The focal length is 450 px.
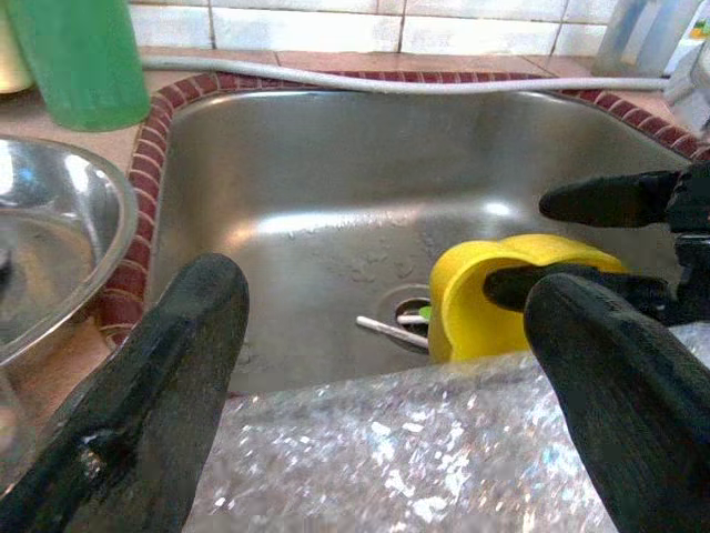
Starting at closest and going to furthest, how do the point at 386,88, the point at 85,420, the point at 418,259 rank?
the point at 85,420 < the point at 386,88 < the point at 418,259

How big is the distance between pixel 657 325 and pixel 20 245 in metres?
0.209

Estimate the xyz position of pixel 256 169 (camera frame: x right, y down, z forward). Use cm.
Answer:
(-9.0, -8.6, 40.9)

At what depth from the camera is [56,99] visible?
26.3cm

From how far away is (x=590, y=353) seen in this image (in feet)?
0.258

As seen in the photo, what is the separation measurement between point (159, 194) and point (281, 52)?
0.254 meters

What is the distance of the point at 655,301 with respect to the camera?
7.01 inches

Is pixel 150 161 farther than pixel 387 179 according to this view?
No

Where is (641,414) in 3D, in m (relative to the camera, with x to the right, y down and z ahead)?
(0.043, 0.023, 0.066)

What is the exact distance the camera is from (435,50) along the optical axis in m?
0.486

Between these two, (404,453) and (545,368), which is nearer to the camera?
(545,368)

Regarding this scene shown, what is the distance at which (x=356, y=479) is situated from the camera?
0.362ft

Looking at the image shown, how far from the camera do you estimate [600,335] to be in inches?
3.02

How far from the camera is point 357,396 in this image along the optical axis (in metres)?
0.127

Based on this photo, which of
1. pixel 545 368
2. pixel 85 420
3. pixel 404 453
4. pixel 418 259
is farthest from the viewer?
pixel 418 259

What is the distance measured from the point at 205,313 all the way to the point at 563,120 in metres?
0.462

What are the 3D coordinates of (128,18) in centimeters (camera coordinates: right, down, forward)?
(-13.5, -14.6, 26.5)

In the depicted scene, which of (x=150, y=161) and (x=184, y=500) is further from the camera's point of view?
(x=150, y=161)

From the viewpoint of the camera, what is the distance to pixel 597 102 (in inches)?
17.01

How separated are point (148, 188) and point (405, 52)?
1.130ft

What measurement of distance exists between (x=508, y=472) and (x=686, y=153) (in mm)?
362

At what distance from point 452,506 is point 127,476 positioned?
0.081 meters

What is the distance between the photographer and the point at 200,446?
76 mm
